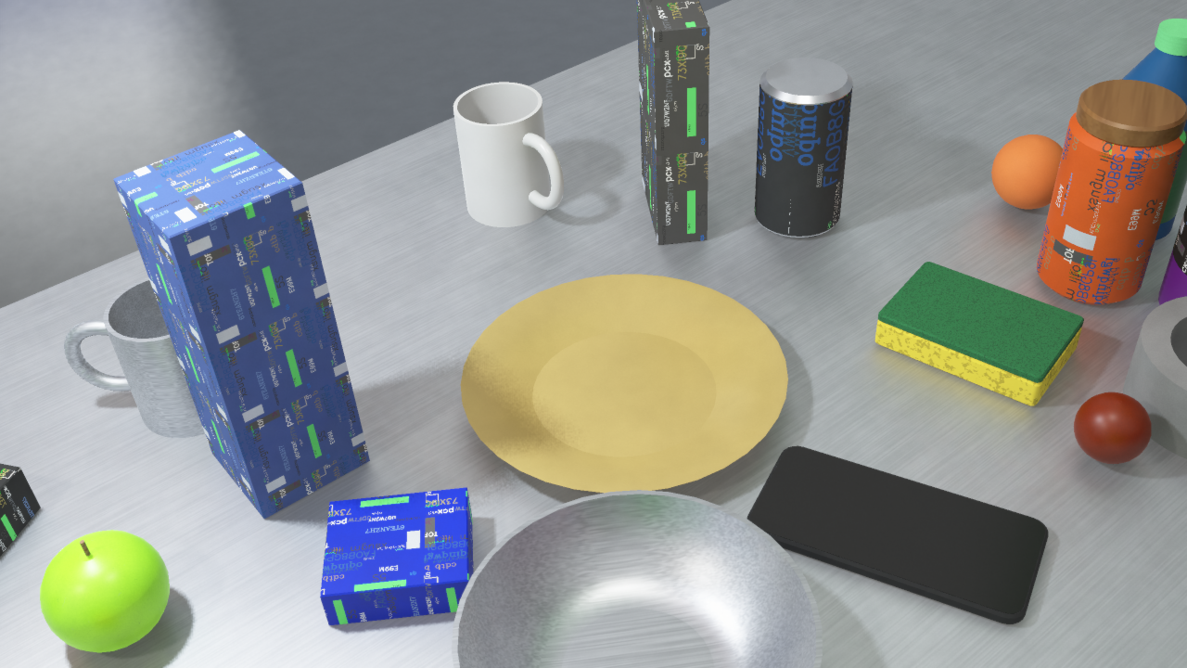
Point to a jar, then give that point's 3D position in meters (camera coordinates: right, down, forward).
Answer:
(1111, 190), at (0.335, -0.093, 0.775)

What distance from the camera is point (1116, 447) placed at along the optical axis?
0.70 metres

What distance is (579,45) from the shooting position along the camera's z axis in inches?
116.95

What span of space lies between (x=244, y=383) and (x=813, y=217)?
1.461 feet

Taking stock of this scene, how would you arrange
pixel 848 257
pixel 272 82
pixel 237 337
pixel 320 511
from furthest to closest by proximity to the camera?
pixel 272 82 > pixel 848 257 > pixel 320 511 > pixel 237 337

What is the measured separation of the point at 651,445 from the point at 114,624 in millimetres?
322

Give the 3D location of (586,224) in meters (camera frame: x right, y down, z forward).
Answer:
(-0.005, -0.086, 0.947)

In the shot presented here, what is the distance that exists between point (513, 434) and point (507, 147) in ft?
0.84

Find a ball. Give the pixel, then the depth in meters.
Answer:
[1027,171], 0.895 meters

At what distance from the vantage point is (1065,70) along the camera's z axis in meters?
1.10

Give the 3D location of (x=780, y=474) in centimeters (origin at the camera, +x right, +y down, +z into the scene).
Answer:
(11.2, 8.4, 72.0)

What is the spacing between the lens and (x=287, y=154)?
8.658 feet

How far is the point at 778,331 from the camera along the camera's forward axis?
83.5 centimetres

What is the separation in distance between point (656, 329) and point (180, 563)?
343 mm

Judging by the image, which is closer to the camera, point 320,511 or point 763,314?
point 320,511

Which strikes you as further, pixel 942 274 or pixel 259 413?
pixel 942 274

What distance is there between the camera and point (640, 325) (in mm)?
838

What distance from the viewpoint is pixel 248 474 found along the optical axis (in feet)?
2.29

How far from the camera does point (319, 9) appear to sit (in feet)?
10.54
